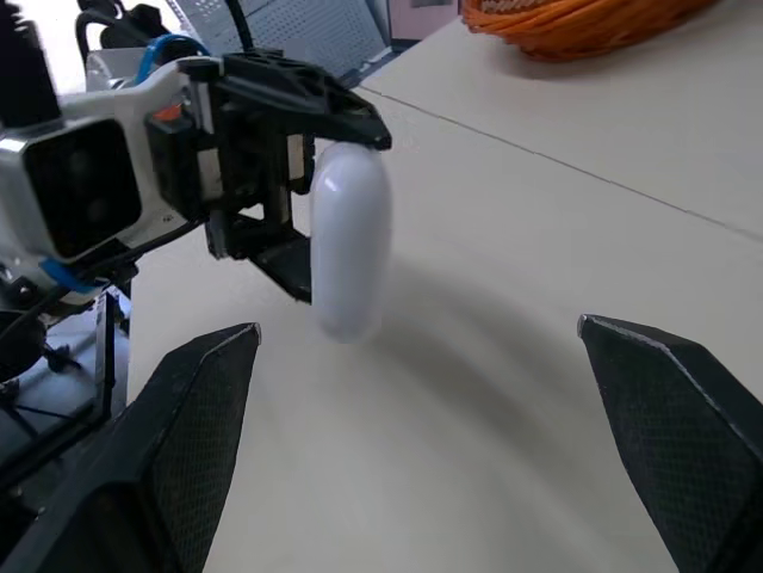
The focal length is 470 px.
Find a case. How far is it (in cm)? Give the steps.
Position in the image: (348, 239)
Opposite edges: (351, 143), (351, 342)
Size in the image = 342 - 143 = 199 px
Physical size ≈ 5.4 cm
Depth = focal length * physical size / size in the image = 470 * 5.4 / 199 = 12.8 cm
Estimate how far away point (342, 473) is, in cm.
24.8
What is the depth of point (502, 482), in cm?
20.9
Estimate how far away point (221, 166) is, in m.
0.184
